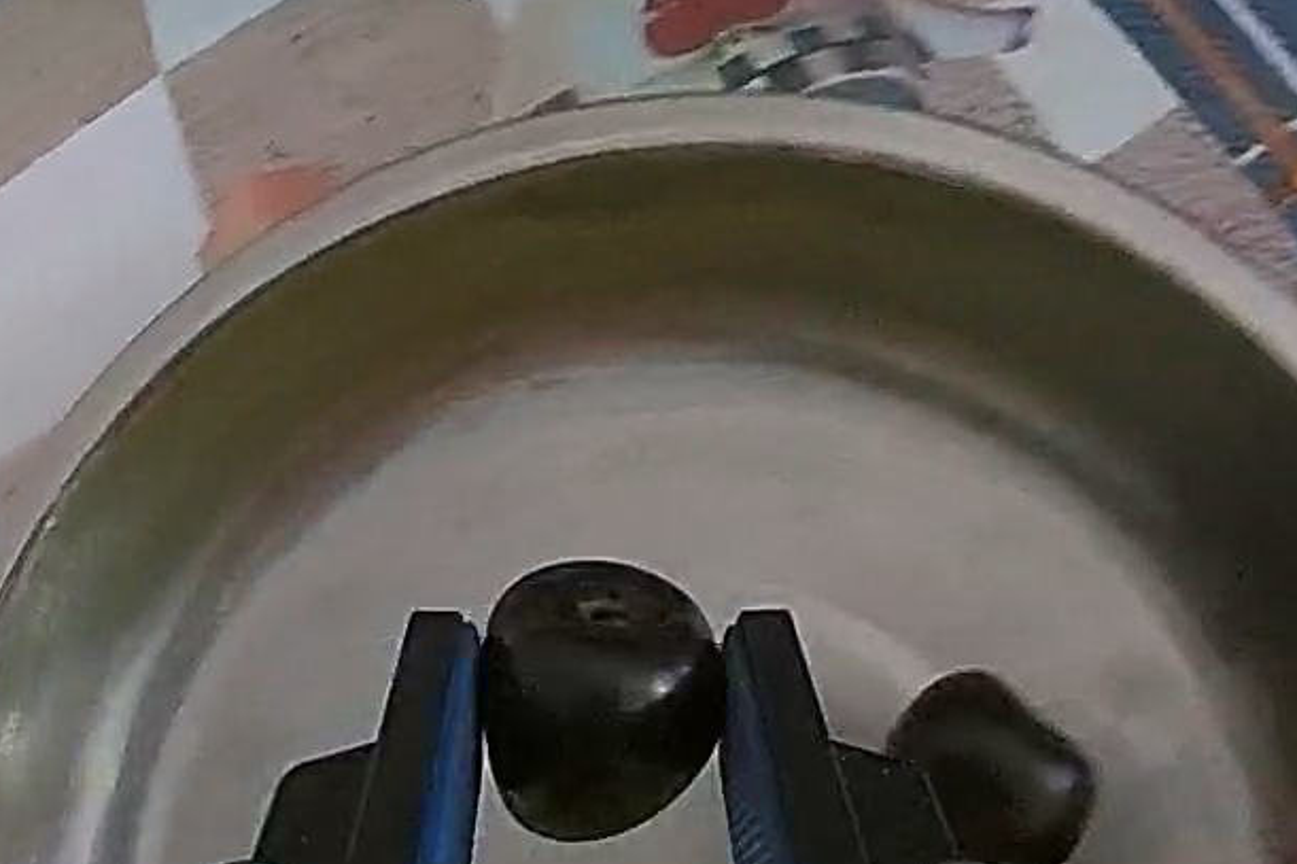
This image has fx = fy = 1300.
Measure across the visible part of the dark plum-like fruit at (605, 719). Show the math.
Real span ≈ 2.7 cm
Edges: (600, 558), (609, 836)
Span in the image = sqrt((609 - 600)^2 + (836 - 558)^2) = 278 px
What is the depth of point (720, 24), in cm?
21.8
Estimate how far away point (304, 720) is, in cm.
19.5
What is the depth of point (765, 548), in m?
0.181
